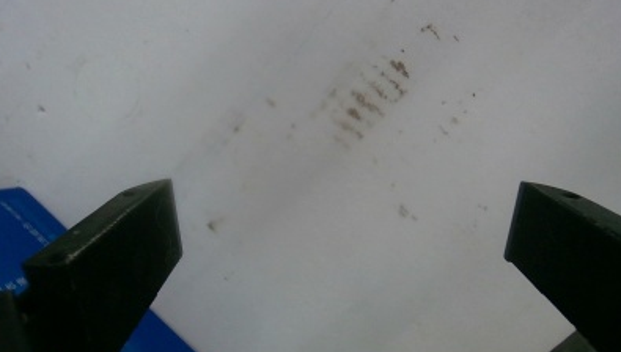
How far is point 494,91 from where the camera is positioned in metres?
0.242

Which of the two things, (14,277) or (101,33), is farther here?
(101,33)

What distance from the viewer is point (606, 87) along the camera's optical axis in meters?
0.240

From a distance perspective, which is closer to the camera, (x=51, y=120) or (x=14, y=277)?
(x=14, y=277)

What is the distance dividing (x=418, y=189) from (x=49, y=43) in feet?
0.954

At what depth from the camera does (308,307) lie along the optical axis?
0.262m

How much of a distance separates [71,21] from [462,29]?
0.917 feet

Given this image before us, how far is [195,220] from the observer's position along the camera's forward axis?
0.258m

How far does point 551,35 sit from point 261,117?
21.0cm

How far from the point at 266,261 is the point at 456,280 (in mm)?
145

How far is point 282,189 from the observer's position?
9.98 inches

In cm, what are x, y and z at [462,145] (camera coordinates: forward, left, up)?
(24.7, -11.0, 2.2)

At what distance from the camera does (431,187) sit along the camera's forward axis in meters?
0.250

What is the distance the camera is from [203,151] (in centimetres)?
25.2

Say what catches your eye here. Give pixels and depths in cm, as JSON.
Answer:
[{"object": "box", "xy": [13, 228], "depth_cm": 22.6}]

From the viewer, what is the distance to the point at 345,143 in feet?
0.816

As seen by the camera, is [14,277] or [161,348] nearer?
[14,277]

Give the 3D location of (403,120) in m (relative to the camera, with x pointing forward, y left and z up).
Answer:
(0.246, -0.067, 0.040)
